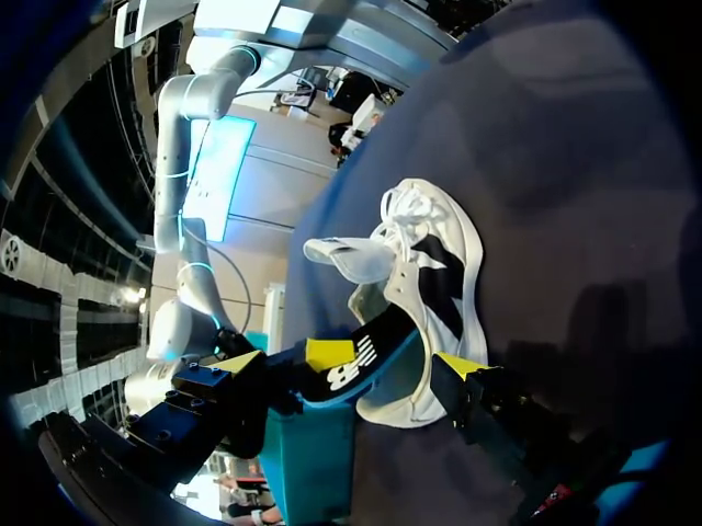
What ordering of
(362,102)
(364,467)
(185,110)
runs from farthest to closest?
(362,102)
(185,110)
(364,467)

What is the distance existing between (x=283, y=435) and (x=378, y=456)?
0.529 feet

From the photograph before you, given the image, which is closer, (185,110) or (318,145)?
(185,110)

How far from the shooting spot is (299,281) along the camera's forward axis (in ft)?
2.786

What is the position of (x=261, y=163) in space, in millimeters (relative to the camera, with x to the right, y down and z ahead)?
(-988, -1188, 2312)

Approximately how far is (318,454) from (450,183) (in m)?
0.489

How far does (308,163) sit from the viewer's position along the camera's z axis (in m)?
2.576

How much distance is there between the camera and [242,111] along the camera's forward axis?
2289mm

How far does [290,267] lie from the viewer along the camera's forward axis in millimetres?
1035

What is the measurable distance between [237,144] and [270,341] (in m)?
1.602

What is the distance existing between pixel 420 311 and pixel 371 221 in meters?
0.304

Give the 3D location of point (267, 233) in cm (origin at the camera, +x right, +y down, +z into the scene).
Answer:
(-82.5, -34.8, 222.9)

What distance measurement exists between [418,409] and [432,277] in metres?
0.113

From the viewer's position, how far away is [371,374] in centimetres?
16.1

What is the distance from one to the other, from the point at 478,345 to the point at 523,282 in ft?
0.246

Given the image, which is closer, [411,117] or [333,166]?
[411,117]

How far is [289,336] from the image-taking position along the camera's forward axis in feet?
2.825

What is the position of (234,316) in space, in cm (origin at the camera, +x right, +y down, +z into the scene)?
(-110.2, 46.0, 201.0)

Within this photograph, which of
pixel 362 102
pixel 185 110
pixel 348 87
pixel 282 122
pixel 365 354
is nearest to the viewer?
pixel 365 354

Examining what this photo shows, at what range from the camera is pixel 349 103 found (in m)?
2.168

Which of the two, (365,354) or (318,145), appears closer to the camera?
(365,354)

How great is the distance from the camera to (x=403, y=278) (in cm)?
19.0

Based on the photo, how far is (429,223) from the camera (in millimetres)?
224
